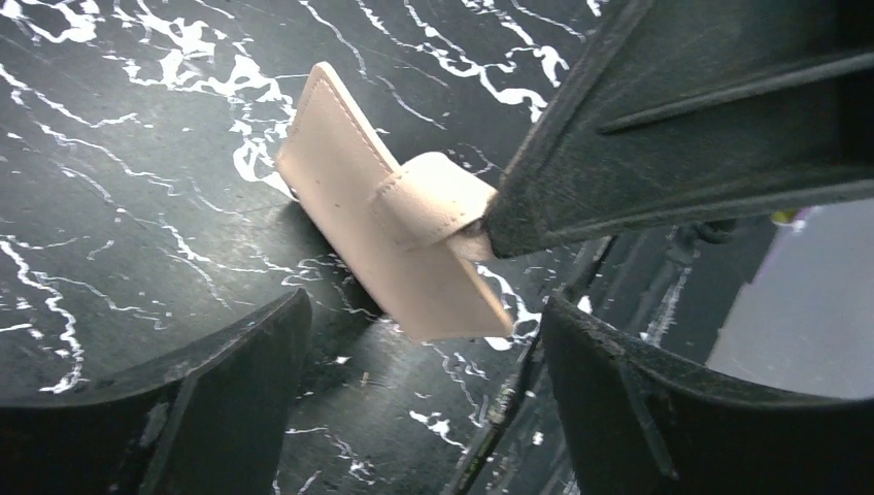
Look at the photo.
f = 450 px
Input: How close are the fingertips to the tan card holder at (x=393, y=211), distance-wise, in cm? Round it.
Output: 5 cm
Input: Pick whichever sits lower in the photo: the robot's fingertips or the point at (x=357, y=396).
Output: the point at (x=357, y=396)
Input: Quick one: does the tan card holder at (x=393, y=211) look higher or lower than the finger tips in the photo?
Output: higher
